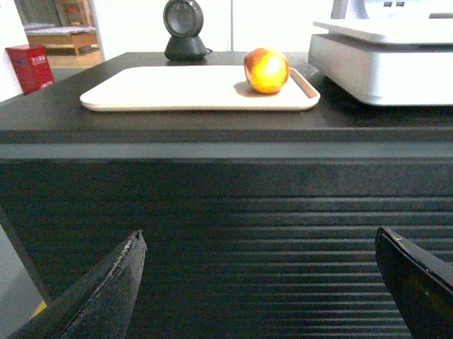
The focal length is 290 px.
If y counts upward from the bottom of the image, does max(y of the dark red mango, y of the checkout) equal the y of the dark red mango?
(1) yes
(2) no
(1) yes

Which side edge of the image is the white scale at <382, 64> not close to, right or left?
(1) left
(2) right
(1) left

